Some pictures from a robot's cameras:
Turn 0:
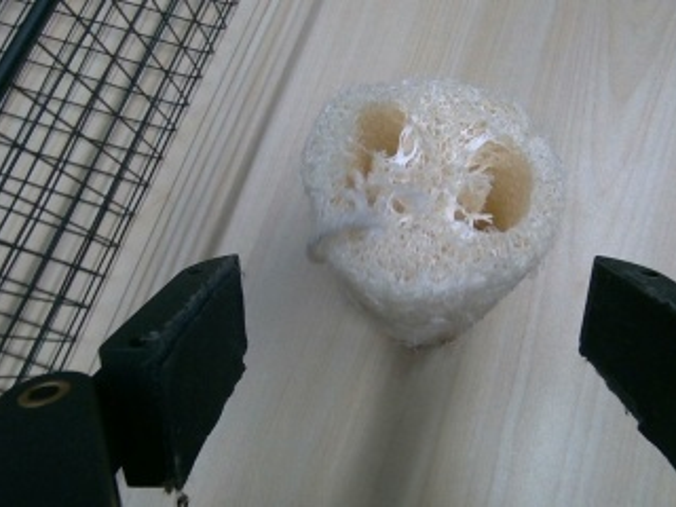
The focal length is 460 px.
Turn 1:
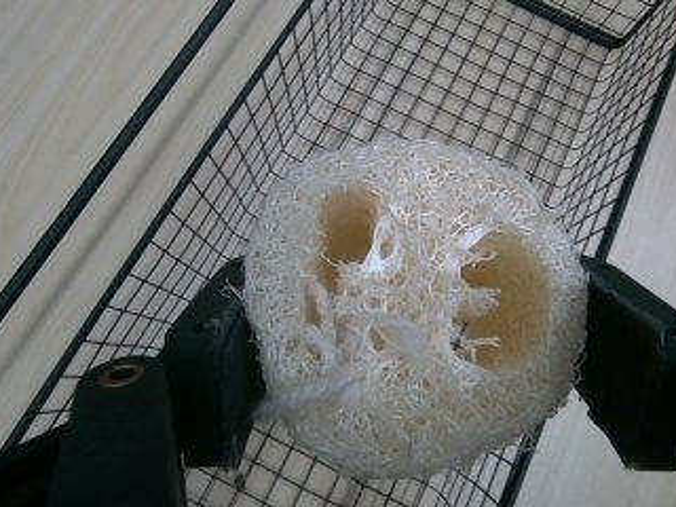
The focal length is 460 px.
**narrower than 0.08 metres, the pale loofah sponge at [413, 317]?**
Yes.

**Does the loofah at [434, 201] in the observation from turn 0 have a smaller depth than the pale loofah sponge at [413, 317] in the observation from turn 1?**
No.

